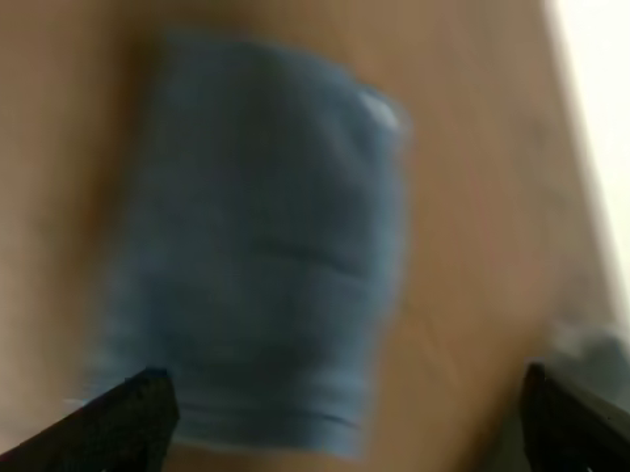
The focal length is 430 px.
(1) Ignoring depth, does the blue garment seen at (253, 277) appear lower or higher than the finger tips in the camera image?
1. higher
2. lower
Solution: 1.
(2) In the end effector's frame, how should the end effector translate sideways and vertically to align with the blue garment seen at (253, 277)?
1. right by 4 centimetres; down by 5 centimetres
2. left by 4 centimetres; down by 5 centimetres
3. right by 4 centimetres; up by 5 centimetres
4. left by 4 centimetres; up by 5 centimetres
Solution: 2.
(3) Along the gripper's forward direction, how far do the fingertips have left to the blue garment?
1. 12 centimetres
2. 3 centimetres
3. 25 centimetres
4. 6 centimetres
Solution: 1.
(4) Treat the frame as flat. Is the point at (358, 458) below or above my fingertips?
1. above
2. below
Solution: 2.
